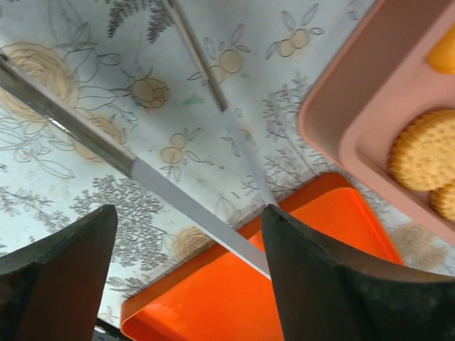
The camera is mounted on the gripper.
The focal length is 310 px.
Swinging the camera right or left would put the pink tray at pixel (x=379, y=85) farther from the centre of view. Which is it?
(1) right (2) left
(2)
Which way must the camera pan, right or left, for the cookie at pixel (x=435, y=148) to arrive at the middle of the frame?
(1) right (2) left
(1)
